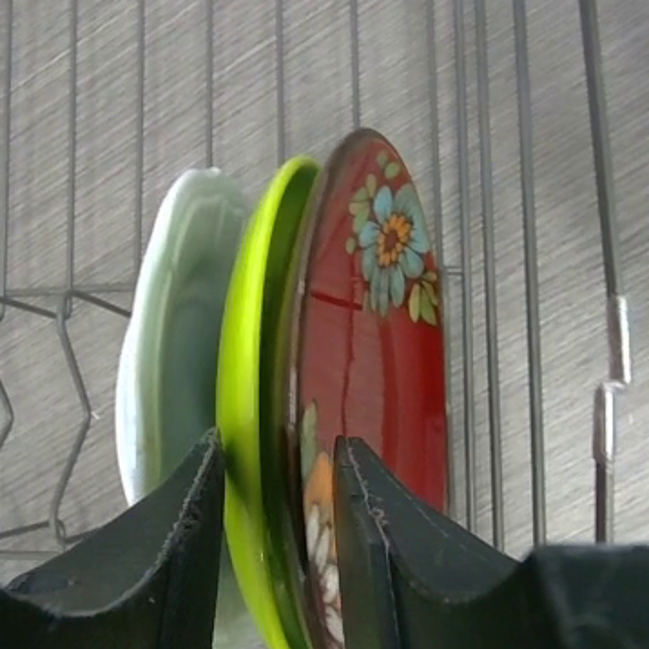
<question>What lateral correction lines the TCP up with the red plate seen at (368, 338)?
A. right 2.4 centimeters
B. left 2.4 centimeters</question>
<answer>A. right 2.4 centimeters</answer>
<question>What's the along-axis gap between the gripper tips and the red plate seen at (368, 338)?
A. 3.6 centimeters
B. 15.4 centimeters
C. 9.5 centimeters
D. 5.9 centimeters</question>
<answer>D. 5.9 centimeters</answer>
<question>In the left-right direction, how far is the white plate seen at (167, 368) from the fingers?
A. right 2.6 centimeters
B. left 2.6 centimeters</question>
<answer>B. left 2.6 centimeters</answer>
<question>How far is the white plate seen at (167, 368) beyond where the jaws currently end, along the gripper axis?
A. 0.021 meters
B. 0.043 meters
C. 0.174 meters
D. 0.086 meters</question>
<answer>A. 0.021 meters</answer>
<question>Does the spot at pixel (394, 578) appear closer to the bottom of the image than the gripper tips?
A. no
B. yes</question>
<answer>B. yes</answer>
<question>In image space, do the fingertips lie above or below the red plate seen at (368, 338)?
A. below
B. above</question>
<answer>A. below</answer>
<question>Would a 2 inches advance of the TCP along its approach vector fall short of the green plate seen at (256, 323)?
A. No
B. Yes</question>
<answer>A. No</answer>
